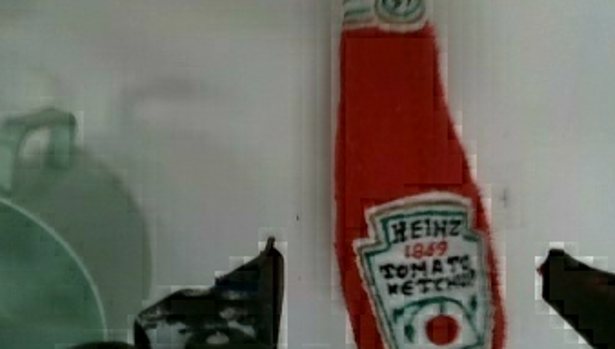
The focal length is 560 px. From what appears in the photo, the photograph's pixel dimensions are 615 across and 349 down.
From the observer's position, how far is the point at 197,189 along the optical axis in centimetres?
27.3

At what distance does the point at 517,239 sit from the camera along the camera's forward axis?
273mm

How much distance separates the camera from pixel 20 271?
270 millimetres

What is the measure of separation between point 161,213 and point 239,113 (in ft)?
0.20

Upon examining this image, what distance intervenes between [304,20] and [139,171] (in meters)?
0.11

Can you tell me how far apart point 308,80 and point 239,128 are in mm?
42

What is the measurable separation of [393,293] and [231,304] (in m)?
0.12

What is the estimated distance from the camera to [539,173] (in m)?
0.28

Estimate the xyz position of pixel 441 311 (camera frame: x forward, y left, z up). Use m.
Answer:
(0.232, -0.055, -0.056)

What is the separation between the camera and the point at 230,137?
277 millimetres

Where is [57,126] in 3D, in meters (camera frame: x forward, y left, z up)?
(0.269, 0.120, 0.023)

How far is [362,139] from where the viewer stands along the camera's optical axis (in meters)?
0.24

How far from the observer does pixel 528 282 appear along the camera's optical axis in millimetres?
272

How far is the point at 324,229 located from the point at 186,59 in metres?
0.11

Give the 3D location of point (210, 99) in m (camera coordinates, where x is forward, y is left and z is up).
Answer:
(0.278, 0.049, 0.038)

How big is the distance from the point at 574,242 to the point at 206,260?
0.581 ft

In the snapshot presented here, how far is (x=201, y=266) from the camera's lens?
0.882 ft

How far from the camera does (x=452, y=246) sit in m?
0.23
